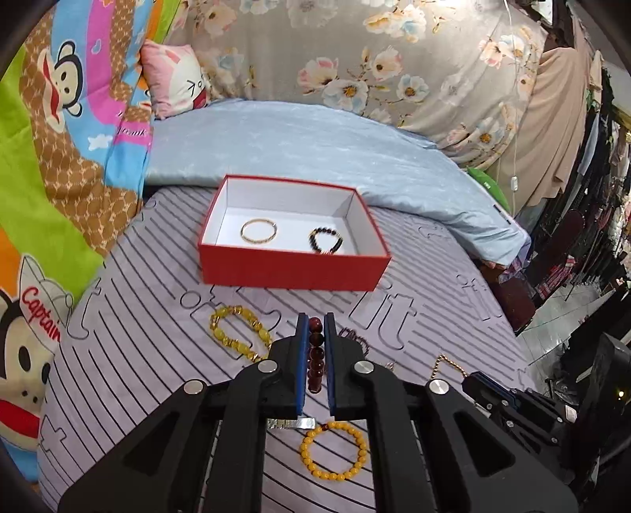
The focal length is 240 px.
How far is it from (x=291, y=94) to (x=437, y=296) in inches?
43.25

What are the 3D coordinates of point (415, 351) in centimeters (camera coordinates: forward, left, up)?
(27.0, -12.5, -11.9)

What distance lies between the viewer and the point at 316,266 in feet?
0.915

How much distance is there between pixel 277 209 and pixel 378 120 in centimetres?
101.5

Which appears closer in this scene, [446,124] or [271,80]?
[271,80]

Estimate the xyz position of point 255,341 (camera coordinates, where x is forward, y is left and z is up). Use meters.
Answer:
(0.243, 0.065, -0.091)

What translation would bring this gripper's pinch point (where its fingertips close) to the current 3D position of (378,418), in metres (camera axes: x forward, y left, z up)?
(-0.081, -0.016, -0.006)

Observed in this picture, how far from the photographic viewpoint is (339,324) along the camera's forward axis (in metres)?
0.280

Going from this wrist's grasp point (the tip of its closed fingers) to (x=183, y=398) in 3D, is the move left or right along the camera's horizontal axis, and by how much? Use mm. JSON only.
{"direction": "left", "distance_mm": 37}

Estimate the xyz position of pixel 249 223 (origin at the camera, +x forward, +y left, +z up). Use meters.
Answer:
(0.383, 0.108, 0.053)

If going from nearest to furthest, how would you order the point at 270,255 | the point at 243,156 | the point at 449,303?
the point at 270,255, the point at 449,303, the point at 243,156

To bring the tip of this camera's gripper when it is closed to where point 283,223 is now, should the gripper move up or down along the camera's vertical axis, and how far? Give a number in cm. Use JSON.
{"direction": "up", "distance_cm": 8.9}

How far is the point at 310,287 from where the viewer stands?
30.5cm

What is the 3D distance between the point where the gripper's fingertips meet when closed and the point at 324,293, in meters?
0.181

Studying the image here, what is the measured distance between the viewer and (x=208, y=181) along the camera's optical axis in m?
0.418

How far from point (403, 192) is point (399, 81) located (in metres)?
0.819

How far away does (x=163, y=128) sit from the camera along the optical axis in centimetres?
57.1

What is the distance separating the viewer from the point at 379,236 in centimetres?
32.5

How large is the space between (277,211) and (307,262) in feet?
0.606

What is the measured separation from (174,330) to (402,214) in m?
0.494

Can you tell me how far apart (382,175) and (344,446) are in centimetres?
59.3

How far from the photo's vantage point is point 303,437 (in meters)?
0.178

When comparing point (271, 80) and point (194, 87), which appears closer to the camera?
point (194, 87)

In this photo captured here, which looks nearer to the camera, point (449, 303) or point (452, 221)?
point (449, 303)

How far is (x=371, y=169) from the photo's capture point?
0.607 m

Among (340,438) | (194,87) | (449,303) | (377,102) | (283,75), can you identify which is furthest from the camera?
(377,102)

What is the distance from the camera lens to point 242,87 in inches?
35.73
